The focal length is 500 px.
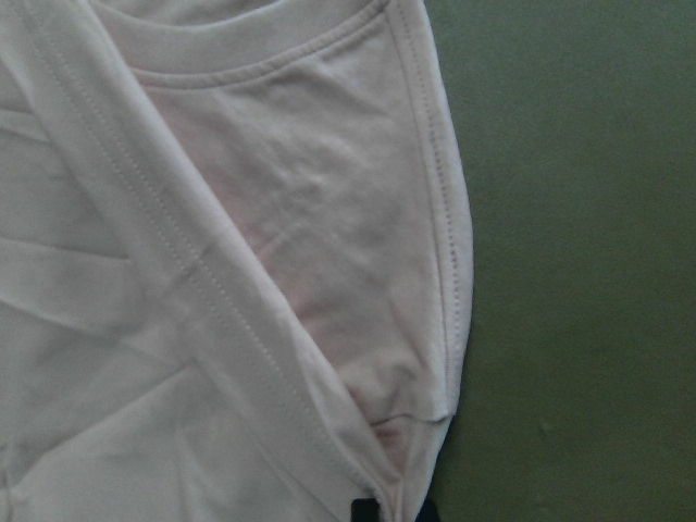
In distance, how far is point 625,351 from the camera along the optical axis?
0.495 ft

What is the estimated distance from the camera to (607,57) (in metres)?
0.155

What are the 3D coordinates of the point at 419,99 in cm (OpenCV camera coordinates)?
(2.2, -5.0, 15.8)

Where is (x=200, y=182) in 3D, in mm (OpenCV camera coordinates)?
(-48, -25, 161)

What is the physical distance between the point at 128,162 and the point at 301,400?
94 millimetres

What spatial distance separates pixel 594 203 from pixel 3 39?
200mm

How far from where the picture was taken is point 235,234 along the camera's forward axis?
0.526 feet

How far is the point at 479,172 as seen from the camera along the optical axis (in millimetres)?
156

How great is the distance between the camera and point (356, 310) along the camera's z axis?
15.8 centimetres

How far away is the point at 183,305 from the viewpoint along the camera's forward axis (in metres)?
0.160

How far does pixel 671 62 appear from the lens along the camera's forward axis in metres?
0.153

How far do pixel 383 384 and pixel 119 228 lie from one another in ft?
0.324

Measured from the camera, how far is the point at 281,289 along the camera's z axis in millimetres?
160

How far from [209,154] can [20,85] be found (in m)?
0.069

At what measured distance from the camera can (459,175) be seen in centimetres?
15.7

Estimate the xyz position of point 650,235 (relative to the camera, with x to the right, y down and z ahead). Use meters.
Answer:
(0.091, -0.007, 0.151)

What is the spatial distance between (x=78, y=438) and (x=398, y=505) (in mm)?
105

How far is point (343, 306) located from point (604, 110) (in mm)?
100
